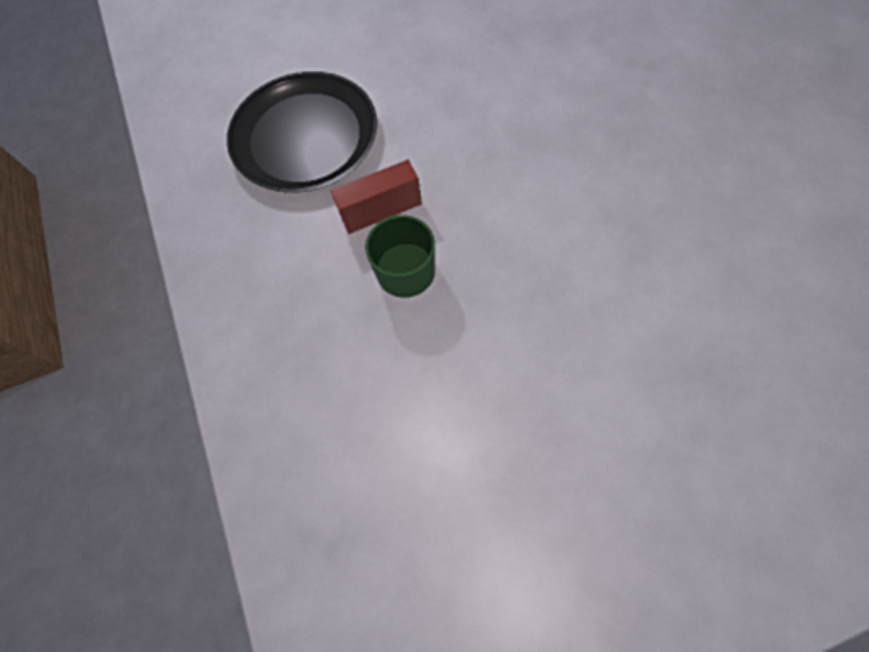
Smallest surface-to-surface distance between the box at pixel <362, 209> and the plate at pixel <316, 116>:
1.0 in
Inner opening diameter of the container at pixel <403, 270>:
2.0 in
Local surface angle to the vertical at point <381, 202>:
1 degree
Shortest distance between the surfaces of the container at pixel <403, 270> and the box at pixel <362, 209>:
1.1 in
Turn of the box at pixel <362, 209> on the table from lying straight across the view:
24 degrees
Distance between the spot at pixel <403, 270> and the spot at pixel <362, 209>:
2.4 in
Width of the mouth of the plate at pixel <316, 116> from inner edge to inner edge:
5.4 in
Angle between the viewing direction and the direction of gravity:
22 degrees
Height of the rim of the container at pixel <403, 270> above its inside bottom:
1.5 in
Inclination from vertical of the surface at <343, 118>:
90 degrees
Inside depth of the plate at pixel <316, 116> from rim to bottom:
0.4 in
